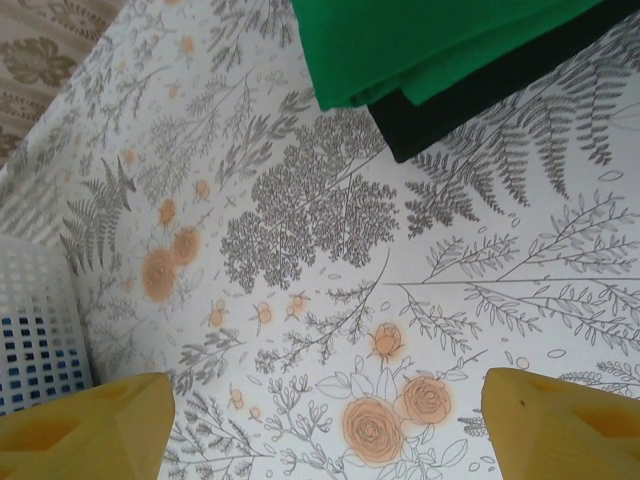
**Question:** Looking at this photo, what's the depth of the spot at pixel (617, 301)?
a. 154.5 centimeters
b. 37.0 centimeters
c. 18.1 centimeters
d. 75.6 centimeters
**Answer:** c

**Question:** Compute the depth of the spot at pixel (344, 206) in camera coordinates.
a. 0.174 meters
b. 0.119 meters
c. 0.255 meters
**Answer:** c

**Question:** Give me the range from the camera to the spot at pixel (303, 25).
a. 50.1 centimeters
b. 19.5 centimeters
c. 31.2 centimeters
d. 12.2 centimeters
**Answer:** b

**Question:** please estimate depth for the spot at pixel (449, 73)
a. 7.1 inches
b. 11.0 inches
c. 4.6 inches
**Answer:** a

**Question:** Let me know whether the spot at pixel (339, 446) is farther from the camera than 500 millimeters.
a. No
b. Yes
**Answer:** a

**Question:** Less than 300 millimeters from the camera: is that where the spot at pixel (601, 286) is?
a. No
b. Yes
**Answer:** b

